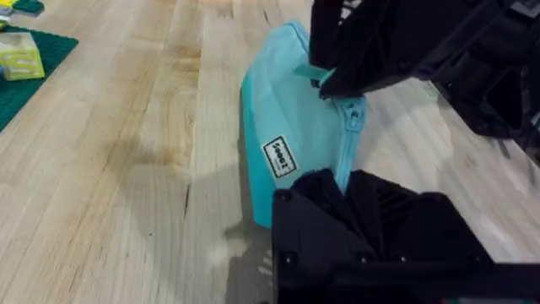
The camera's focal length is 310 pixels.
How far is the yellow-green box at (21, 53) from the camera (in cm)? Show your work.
Physical size ≈ 4.2 cm
Endpoints: (20, 32), (23, 80)
Apparent size = √((23 − 20)² + (80 − 32)²) = 48 px
Depth = focal length × physical size ÷ apparent size = 310 × 4.2 ÷ 48 = 27.1 cm
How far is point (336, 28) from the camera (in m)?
0.176
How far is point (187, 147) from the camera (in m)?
0.278
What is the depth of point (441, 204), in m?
0.153
